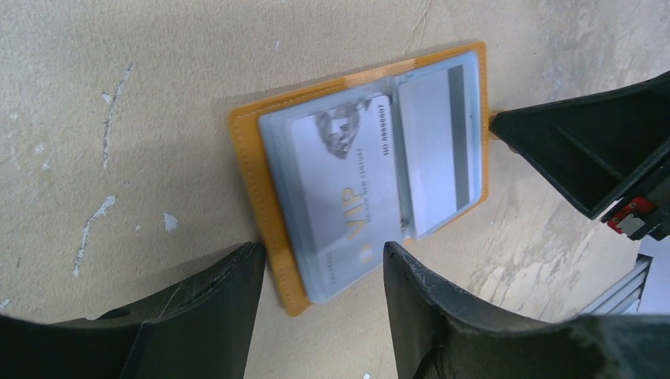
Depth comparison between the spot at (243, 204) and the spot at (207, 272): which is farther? I think the spot at (243, 204).
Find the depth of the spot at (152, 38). The spot at (152, 38) sits about 111 mm away.
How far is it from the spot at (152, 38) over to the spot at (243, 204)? Roughly 69 mm in a straight line.
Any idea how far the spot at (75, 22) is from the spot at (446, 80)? Roughly 156 mm in a straight line.
